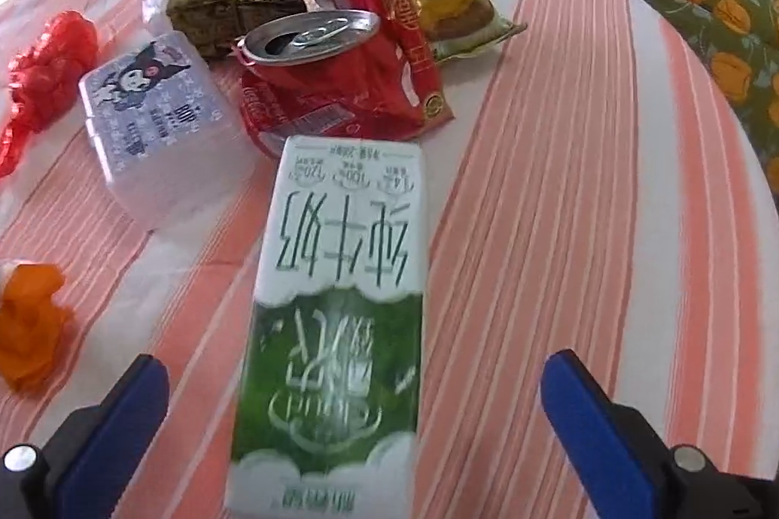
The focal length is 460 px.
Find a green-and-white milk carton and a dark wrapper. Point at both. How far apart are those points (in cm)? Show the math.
Green-and-white milk carton: at (341, 326), depth ≈ 12.2 cm
Dark wrapper: at (223, 1), depth ≈ 20.3 cm
Gap in the image plane ≈ 15.3 cm
Depth gap = 20.3 - 12.2 = 8.1 cm
Straight-line distance = √(gap in the image plane² + depth gap²) = √(15.3² + 8.1²) = 17.3 cm
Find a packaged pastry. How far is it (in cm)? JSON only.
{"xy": [448, 1], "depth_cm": 20.2}
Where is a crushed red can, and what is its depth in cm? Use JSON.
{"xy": [310, 36], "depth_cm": 16.5}
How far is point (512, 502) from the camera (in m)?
0.129
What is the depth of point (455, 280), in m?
0.171
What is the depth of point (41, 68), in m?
0.208
